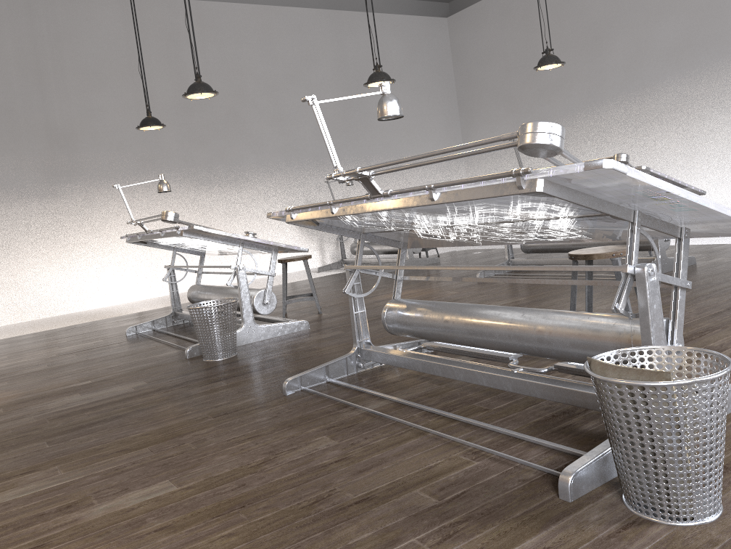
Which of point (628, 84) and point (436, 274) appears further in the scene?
point (628, 84)

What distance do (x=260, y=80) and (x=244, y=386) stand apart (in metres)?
7.72

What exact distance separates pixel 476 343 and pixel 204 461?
49.2 inches

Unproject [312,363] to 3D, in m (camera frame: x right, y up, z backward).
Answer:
(-0.32, -0.53, -3.85)

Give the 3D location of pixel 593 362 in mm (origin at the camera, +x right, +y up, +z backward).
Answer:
(594, -229, -1687)

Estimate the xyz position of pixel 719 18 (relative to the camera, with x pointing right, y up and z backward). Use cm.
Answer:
(464, 335, -826)

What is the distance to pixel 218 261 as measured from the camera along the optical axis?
9861 millimetres

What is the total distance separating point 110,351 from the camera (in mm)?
5238

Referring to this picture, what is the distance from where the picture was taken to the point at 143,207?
30.3 ft

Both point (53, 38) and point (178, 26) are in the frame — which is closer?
point (53, 38)

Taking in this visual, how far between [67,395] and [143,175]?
5918 millimetres

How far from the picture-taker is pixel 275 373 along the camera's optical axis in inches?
146

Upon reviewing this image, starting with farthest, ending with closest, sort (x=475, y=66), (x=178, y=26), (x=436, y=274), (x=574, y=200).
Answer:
(x=475, y=66)
(x=178, y=26)
(x=436, y=274)
(x=574, y=200)

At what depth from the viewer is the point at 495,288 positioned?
5803mm

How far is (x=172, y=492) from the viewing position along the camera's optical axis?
2.22 meters

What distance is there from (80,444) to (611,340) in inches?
89.3

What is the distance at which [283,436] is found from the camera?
104 inches

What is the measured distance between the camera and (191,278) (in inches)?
379

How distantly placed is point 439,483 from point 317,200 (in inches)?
357

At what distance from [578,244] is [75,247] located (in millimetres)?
6524

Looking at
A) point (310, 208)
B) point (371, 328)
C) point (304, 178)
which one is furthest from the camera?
point (304, 178)

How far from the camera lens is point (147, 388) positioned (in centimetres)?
378

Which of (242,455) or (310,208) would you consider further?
(310,208)
